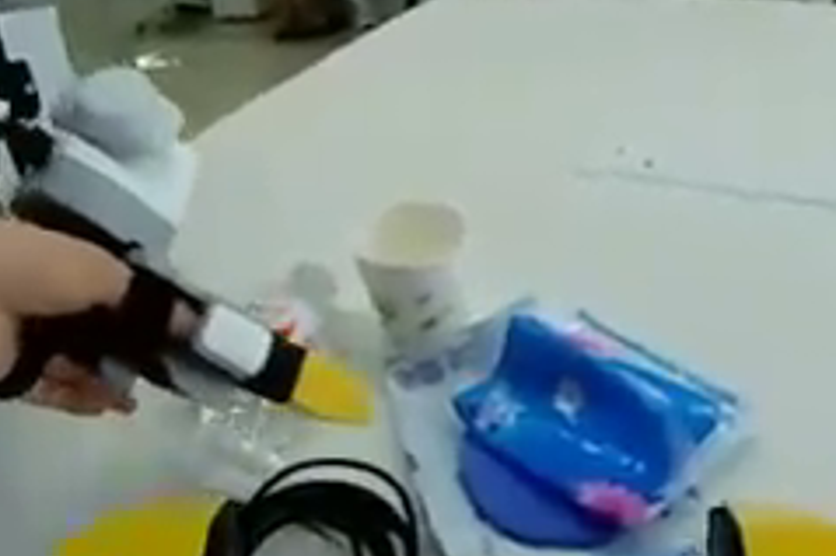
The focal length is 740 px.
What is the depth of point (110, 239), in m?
0.289
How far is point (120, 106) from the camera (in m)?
0.295
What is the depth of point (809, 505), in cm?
31.5
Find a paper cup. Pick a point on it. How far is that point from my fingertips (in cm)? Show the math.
Where the fingertips would meet: at (526, 489), depth ≈ 12.8 cm
Paper cup: at (411, 260), depth ≈ 45.0 cm
Ahead = object depth - fingertip depth = 45.0 - 12.8 = 32.2 cm
Right of the fingertips ≈ -4.4 cm
Down from the fingertips ≈ -1.1 cm
Distance = √(ahead² + right² + down²) = √(32.2² + (-4.4)² + (-1.1)²) = 32.5 cm
